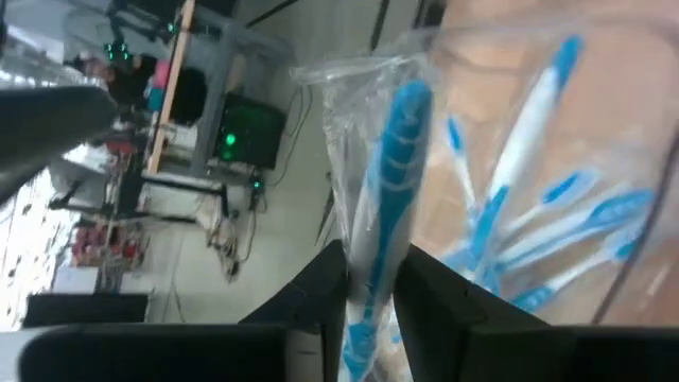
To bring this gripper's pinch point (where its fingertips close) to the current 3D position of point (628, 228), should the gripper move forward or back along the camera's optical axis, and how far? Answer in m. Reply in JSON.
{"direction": "forward", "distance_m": 0.055}

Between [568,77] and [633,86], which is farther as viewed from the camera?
[568,77]

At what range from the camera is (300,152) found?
8.268 feet

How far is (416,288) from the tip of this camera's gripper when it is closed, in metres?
0.031

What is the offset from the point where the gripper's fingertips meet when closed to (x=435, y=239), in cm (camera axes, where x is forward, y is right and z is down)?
(16.8, 6.6, 1.7)

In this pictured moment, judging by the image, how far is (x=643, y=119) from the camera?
181mm

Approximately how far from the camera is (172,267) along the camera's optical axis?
4.984m

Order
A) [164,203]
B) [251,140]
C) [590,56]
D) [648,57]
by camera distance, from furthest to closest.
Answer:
1. [164,203]
2. [251,140]
3. [590,56]
4. [648,57]

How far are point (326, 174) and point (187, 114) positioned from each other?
1.650 m

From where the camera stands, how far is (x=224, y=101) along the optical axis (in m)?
2.587

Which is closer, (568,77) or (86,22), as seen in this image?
(568,77)

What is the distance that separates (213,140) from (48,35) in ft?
5.675

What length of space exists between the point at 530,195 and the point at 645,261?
0.064 metres

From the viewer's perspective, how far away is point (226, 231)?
3.453m

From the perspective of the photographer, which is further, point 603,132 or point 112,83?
point 112,83

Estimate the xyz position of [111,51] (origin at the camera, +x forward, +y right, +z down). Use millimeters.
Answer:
(2981, -2015, -1251)

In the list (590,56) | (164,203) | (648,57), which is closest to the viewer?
(648,57)

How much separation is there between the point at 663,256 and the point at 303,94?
8.612 feet

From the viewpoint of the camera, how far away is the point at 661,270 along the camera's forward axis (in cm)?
16.5

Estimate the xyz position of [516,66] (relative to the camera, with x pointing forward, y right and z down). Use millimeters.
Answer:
(248, 127, -93)

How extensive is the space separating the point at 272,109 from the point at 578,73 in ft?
8.900

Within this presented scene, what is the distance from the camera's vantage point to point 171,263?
496.0cm

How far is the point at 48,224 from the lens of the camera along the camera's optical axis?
3683 millimetres

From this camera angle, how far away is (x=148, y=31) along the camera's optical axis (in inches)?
117.00

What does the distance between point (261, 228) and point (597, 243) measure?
9.166 feet

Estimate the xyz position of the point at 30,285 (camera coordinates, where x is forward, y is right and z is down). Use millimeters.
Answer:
(3832, -3510, 1035)

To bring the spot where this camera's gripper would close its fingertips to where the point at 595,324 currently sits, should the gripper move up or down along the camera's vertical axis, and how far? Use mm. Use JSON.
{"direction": "down", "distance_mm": 53}
